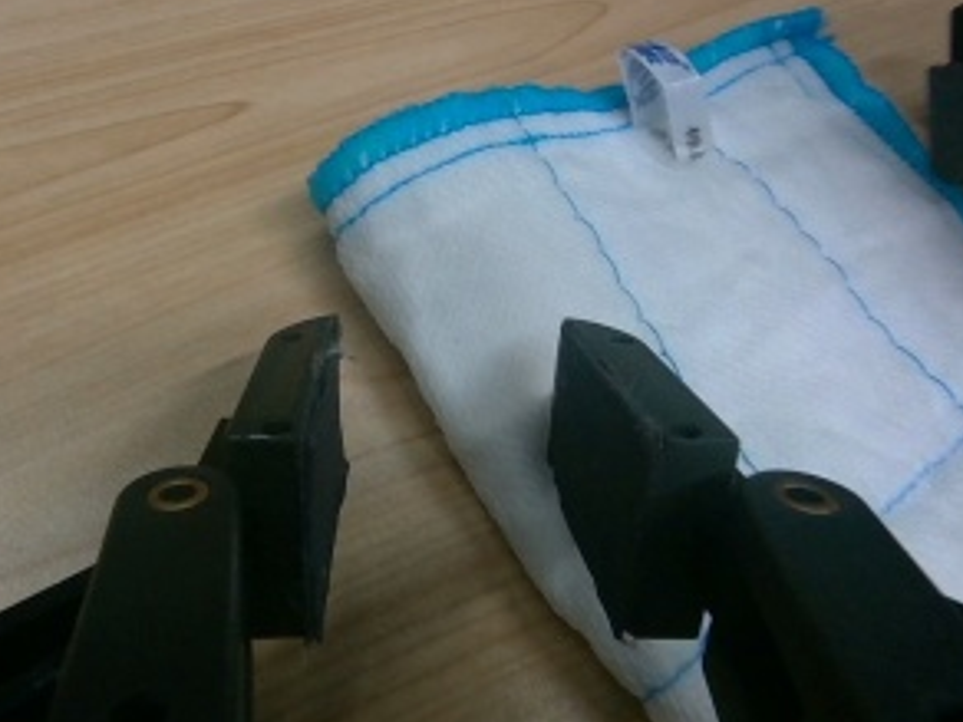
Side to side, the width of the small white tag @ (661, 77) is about 13 millimeters.
